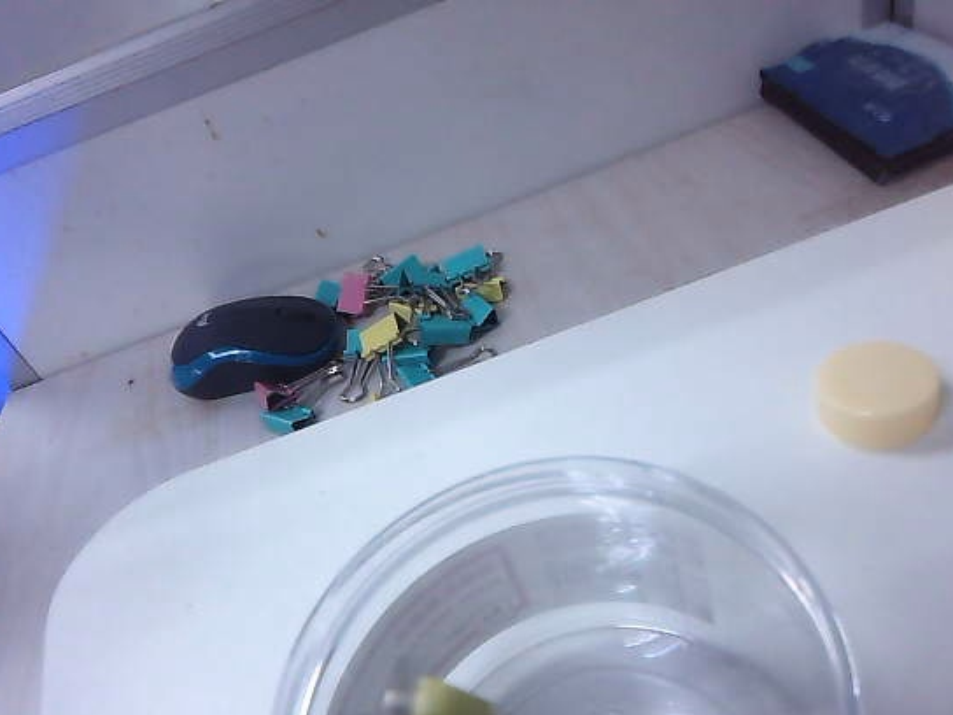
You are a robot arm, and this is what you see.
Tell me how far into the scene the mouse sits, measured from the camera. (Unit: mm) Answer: 430 mm
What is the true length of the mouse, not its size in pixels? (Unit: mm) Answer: 95 mm
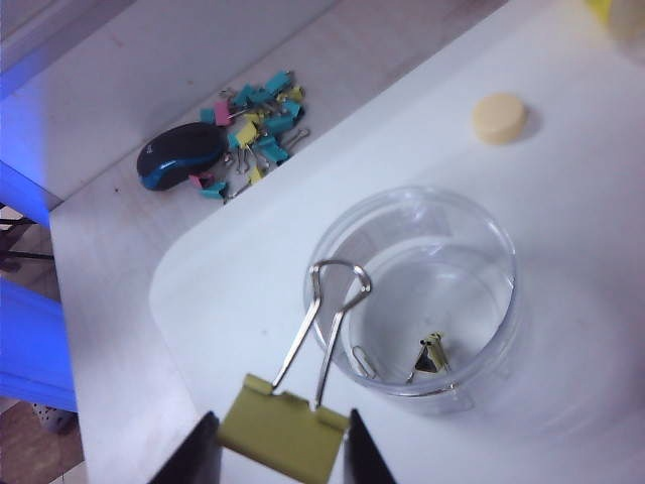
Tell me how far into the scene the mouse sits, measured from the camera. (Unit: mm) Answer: 465 mm
